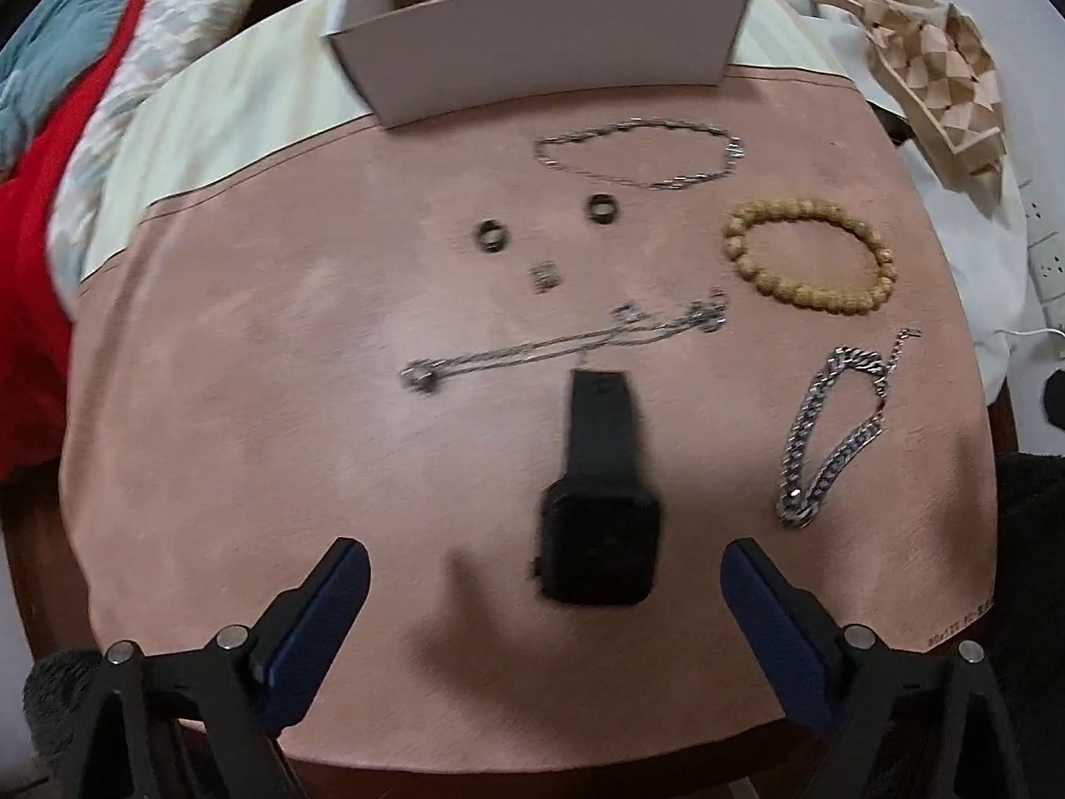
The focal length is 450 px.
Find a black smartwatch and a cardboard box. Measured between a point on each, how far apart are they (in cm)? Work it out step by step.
Black smartwatch: at (599, 518), depth ≈ 11.4 cm
Cardboard box: at (418, 35), depth ≈ 13.2 cm
Gap across the image ≈ 19.2 cm
Depth gap = 13.2 − 11.4 = 1.8 cm
Total distance = √(gap across the image² + depth gap²) = √(19.2² + 1.8²) = 19.3 cm
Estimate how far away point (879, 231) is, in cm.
16.5
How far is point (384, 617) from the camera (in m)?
0.160
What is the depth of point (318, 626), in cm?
8.1
